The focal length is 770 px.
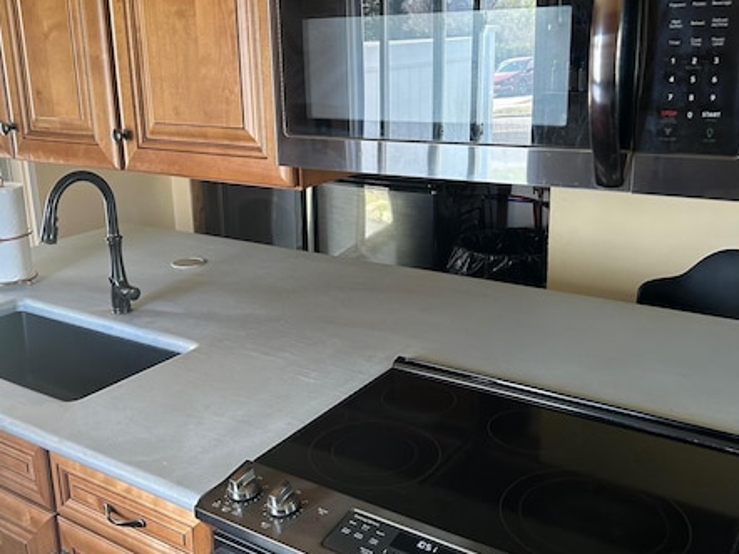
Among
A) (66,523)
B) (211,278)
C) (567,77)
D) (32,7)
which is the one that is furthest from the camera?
(211,278)

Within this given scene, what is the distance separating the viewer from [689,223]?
2489 mm

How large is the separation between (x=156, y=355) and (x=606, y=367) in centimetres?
95

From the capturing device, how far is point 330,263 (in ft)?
7.00

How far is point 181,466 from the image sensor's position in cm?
116

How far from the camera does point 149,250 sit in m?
2.30

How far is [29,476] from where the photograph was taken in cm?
138

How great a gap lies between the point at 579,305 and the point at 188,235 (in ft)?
4.22

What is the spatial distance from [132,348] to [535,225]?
1.46 meters

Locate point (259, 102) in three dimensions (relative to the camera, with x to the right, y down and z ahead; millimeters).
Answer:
(-210, -334, 1465)

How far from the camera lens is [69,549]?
1364 millimetres

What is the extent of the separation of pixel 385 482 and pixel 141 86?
100 cm

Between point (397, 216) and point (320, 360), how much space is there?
51.3 inches

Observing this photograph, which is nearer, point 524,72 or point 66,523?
point 524,72

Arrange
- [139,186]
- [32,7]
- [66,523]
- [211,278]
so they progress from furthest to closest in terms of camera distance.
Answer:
[139,186] > [211,278] > [32,7] > [66,523]

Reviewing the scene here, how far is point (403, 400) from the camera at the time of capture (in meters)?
1.37

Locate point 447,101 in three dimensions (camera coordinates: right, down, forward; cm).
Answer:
(12, -27, 118)

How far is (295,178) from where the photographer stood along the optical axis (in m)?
1.49

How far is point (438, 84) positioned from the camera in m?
1.18

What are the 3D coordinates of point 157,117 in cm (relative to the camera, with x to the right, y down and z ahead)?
(-45, -34, 162)

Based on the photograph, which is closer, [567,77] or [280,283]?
[567,77]

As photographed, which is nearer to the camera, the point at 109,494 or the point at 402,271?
the point at 109,494

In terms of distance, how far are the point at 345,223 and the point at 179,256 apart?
0.82m
